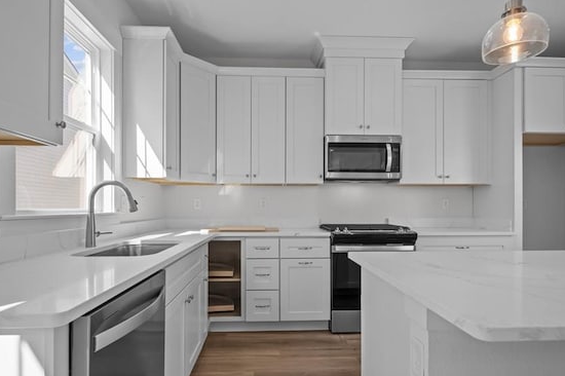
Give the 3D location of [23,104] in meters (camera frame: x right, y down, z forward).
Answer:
(-0.84, -0.27, 1.12)

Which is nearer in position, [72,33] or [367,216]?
[72,33]

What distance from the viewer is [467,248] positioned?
3206 millimetres

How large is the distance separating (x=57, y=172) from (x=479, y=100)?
3.73 meters

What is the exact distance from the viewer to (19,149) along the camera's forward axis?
1684 millimetres

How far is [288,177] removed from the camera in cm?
339

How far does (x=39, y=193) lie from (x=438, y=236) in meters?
3.09

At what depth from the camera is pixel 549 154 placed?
3.76m

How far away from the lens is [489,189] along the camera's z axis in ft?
11.5

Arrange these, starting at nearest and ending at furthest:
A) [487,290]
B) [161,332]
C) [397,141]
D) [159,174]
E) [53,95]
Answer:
1. [487,290]
2. [53,95]
3. [161,332]
4. [159,174]
5. [397,141]

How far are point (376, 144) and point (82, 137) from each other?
247 centimetres

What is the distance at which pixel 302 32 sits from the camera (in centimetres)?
319

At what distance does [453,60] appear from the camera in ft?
12.7

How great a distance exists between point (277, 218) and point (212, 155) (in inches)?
37.7

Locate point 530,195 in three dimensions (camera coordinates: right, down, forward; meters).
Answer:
(2.68, 0.08, 3.75)

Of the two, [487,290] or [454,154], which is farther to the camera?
[454,154]

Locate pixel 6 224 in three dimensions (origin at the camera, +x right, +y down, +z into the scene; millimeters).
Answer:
(-1177, 156, 1472)

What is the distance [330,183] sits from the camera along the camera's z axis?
3.63m

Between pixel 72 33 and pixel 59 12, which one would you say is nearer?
pixel 59 12

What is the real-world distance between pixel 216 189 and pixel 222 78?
1122mm

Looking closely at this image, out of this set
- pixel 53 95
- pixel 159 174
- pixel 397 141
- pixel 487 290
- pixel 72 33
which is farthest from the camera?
pixel 397 141

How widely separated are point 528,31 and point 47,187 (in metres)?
2.46

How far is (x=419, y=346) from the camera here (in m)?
1.04
